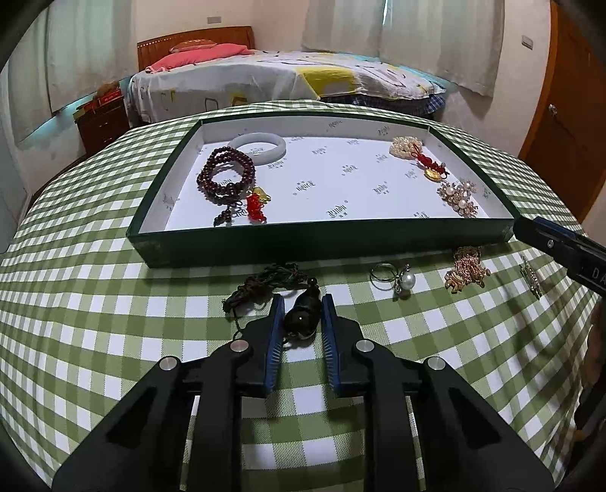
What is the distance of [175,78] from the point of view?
77.0 centimetres

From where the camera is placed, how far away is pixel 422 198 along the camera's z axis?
0.676 feet

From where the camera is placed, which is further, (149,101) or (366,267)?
(149,101)

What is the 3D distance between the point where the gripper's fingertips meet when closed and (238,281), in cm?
4.2

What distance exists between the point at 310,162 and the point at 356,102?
1.707 feet

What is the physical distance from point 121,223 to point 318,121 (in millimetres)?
255

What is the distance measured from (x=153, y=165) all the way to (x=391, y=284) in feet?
0.947

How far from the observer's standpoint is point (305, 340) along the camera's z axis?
0.116 meters

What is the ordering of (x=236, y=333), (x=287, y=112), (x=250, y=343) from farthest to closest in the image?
1. (x=287, y=112)
2. (x=236, y=333)
3. (x=250, y=343)

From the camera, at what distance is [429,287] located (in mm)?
141

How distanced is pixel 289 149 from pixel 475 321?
0.818 feet

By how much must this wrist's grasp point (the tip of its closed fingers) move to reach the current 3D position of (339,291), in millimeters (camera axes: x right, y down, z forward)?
(22, -7, 7)

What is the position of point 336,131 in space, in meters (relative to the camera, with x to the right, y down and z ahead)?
(0.044, -0.150, 0.283)

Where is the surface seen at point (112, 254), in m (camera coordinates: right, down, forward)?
(-0.157, 0.008, 0.144)

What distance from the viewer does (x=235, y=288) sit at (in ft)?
0.442

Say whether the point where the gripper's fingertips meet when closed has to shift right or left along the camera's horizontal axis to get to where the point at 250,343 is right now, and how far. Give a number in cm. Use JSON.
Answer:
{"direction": "left", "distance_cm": 2.0}

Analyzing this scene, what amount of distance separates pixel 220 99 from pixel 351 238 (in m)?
0.752

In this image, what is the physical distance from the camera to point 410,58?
3.688 feet

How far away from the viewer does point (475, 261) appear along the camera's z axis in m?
0.144

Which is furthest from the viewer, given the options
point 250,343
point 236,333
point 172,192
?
point 172,192

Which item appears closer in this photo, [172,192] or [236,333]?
[236,333]

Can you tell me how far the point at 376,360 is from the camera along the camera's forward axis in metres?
0.069

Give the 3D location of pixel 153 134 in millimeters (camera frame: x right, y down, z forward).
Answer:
(-256, -188, 305)

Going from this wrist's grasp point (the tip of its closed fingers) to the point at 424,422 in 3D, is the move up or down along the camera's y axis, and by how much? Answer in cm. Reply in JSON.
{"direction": "down", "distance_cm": 2.2}

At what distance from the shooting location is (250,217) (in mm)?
174

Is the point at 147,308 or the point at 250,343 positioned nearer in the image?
the point at 250,343

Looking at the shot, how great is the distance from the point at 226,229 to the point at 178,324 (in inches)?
2.47
